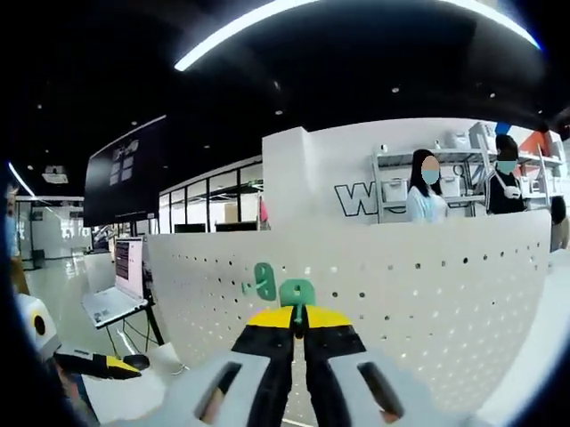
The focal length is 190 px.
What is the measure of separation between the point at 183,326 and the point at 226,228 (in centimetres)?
329.2

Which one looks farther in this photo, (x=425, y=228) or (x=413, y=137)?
(x=413, y=137)

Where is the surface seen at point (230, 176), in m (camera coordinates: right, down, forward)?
(-1.464, -0.936, 3.978)

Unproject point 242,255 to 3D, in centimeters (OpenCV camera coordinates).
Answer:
(-6.2, 4.4, 21.2)

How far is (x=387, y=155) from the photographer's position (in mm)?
1883

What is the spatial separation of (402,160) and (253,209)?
288.8cm

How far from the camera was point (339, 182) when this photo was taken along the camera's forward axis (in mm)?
2645

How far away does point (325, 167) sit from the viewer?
2.74 m

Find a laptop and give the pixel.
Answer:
(116, 299)

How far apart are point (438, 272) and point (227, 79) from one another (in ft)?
8.37

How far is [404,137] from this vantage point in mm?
2175

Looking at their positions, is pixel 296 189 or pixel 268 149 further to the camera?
pixel 268 149

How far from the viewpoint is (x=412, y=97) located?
180.8 centimetres

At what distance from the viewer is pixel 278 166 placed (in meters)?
2.82

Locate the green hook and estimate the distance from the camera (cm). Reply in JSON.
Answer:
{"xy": [264, 280], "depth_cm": 19.8}

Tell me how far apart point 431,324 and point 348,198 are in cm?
256.9

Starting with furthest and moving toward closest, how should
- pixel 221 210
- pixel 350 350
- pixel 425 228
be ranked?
pixel 221 210 → pixel 425 228 → pixel 350 350

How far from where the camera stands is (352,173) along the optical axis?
2.56 meters

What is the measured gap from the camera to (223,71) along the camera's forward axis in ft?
5.18
